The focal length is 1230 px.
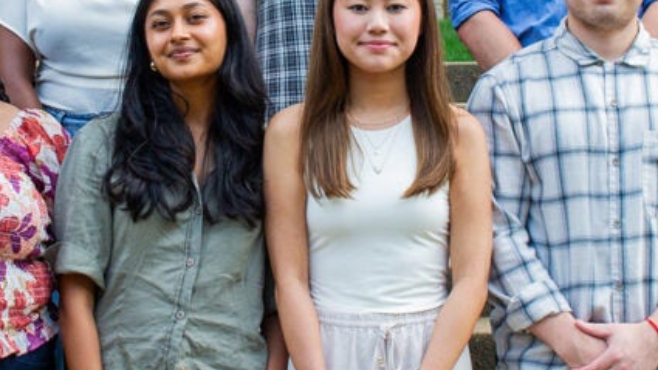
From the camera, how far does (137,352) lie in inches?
106

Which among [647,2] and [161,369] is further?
[647,2]

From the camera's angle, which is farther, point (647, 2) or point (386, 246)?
point (647, 2)

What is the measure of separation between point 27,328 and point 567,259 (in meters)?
1.20

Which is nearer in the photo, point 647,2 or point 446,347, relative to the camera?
point 446,347

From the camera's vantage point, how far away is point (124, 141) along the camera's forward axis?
277 cm

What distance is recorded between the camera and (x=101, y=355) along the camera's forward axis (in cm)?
271

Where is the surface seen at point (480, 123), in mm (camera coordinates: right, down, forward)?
(356, -147, 2920)

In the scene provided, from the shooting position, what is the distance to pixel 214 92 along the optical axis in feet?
9.49

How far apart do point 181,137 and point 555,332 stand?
928mm

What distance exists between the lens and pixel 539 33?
3387mm

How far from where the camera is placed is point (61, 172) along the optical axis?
9.15ft

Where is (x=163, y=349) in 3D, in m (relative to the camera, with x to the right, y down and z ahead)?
(-0.36, 0.35, 2.68)

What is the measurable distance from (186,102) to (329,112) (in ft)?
1.12

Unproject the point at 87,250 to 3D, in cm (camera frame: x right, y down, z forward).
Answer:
(-53, 14, 268)

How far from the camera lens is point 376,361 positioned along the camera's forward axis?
2.69 meters

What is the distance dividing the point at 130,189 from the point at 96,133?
0.64ft

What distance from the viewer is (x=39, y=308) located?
8.94 ft

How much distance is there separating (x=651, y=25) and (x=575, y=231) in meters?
0.76

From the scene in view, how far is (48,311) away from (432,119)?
3.20 feet

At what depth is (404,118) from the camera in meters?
2.83
